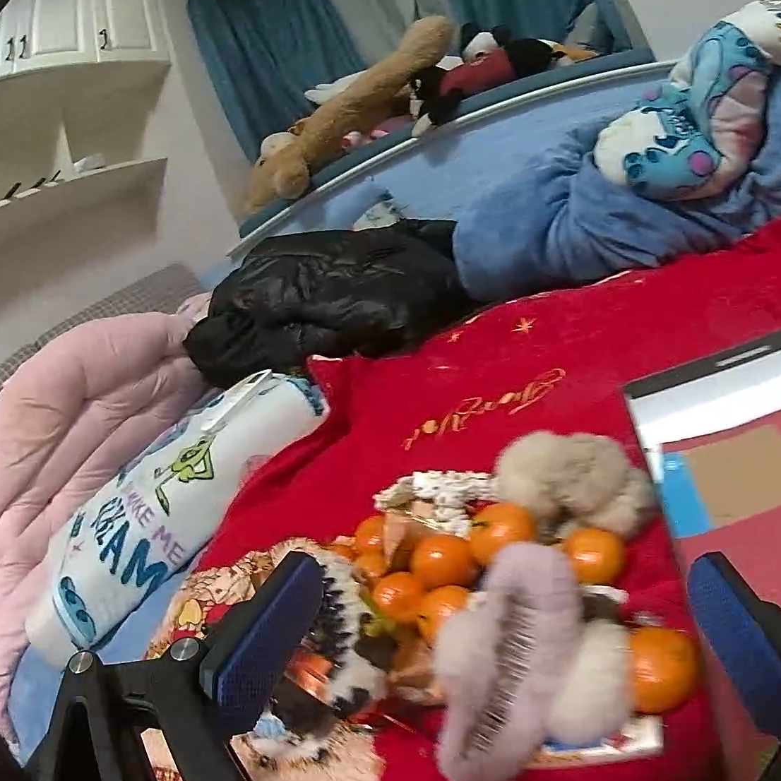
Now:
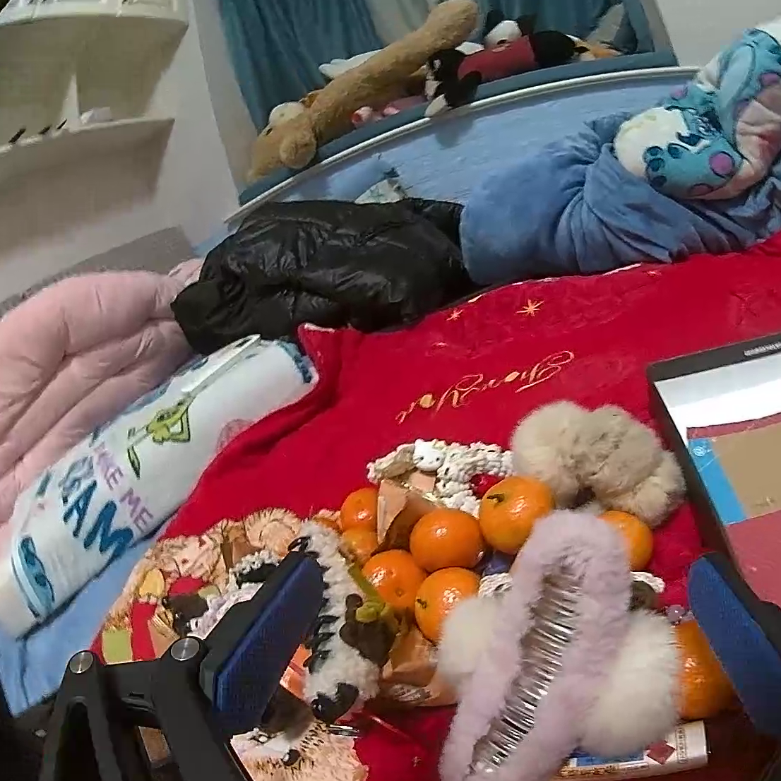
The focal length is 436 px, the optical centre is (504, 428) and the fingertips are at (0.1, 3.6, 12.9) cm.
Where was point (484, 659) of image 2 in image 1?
[467, 663]
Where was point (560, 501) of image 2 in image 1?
[541, 522]
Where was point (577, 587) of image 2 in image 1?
[533, 604]
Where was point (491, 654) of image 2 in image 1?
[473, 660]
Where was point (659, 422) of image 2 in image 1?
[636, 439]
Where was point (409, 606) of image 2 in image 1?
[413, 621]
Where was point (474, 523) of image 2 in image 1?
[465, 546]
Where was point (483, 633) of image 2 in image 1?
[466, 642]
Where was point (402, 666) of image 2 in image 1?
[405, 672]
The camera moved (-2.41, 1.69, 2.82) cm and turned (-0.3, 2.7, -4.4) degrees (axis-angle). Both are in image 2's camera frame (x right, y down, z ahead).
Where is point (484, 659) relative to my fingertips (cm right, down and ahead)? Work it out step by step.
Same point in image 1: (467, 663)
Lens distortion: too large to triangulate
Depth: about 14.1 cm
Right of the camera: about -0.7 cm
Down from the camera: about 8.3 cm
From the fingertips = (right, down, depth) - fingertips = (-0.7, 8.3, 14.1) - (0.1, 3.6, 12.9) = (-0.8, 4.7, 1.2) cm
Between the fingers? no
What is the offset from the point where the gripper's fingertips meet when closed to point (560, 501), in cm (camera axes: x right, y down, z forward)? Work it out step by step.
Same point in image 1: (541, 522)
Lens distortion: small
Without the rotation = (541, 522) rotated by (0.3, -2.7, 4.4) degrees = (513, 521)
Parallax in x = 513 - 560 = -47 px
Pixels from centre = 513 - 504 = 9 px
Depth = (focal length * move right - pixels from centre * move ahead) / parallax = (436 * (-2.41) - 9 * 2.82) / (-47) = (-1050.76 - 25.38) / (-47) = -1076.14 / (-47) = 22.9 cm
Right of the camera = (x - centre x) * depth / focal length = (560 - 504) * 22.9 / 436 = 2.9 cm
Down from the camera = (y - centre y) * depth / focal length = (501 - 428) * 22.9 / 436 = 3.8 cm
From the fingertips = (right, down, depth) - fingertips = (2.9, 3.8, 22.9) - (0.1, 3.6, 12.9) = (2.8, 0.2, 10.0) cm
Between the fingers? no
